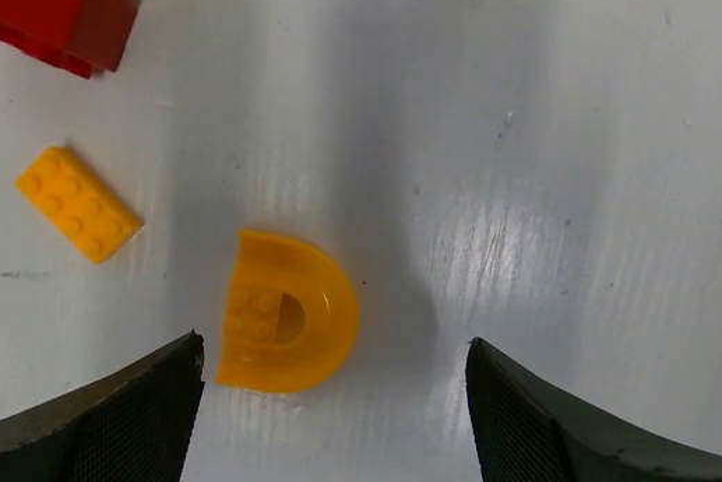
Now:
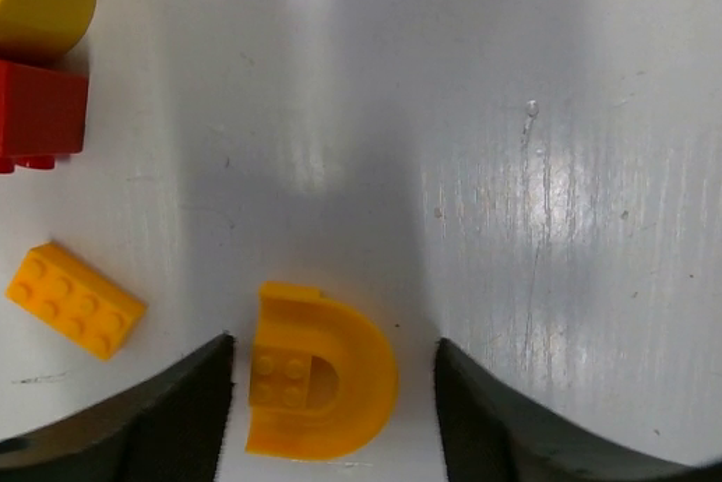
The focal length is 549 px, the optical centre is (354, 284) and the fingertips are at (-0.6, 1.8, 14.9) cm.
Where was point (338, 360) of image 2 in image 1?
[307, 301]
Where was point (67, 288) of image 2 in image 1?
[76, 188]
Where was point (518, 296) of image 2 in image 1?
[471, 274]
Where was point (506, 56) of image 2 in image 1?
[495, 72]
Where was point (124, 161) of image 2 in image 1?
[152, 89]
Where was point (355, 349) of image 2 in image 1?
[324, 295]
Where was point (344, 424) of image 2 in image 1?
[302, 359]
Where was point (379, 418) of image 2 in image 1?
[334, 362]
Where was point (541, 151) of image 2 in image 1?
[510, 156]
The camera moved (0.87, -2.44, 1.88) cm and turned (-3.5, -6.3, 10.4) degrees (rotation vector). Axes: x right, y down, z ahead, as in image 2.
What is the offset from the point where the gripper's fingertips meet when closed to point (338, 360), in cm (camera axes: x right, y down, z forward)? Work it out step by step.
In image 1: (307, 301)
Lens distortion: small
Without the rotation = (307, 301) rotated by (3.5, 6.3, -10.4) degrees = (368, 270)
Parallax in y = 270 − 360 = -90 px
Pixels from centre = 270 − 284 = -14 px
Depth = (focal length × move down − pixels from centre × move ahead) ÷ parallax = (549 × (-2.44) − (-14) × 1.88) ÷ (-90) = (-1339.56 − (-26.32)) ÷ (-90) = -1313.24 ÷ (-90) = 14.6 cm
Right of the camera = (x − centre x) × depth ÷ focal length = (338 − 354) × 14.6 ÷ 549 = -0.4 cm
Down from the camera = (y − centre y) × depth ÷ focal length = (360 − 284) × 14.6 ÷ 549 = 2.0 cm
From the fingertips = (right, down, depth) − fingertips = (-0.4, 2.0, 14.6) − (-0.6, 1.8, 14.9) = (0.2, 0.2, -0.3) cm
Between the fingers? yes
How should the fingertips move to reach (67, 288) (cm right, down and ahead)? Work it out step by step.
In image 1: (76, 188)
Lens distortion: small
Without the rotation = (76, 188) rotated by (3.5, 6.3, -10.4) degrees = (131, 203)
Parallax in y = 203 − 288 = -85 px
Pixels from centre = 203 − 284 = -81 px
Depth = (focal length × move down − pixels from centre × move ahead) ÷ parallax = (549 × (-2.44) − (-81) × 1.88) ÷ (-85) = (-1339.56 − (-152.28)) ÷ (-85) = -1187.28 ÷ (-85) = 14.0 cm
Right of the camera = (x − centre x) × depth ÷ focal length = (67 − 354) × 14.0 ÷ 549 = -7.3 cm
Down from the camera = (y − centre y) × depth ÷ focal length = (288 − 284) × 14.0 ÷ 549 = 0.1 cm
From the fingertips = (right, down, depth) − fingertips = (-7.3, 0.1, 14.0) − (-0.6, 1.8, 14.9) = (-6.7, -1.7, -0.9) cm
Between the fingers? no
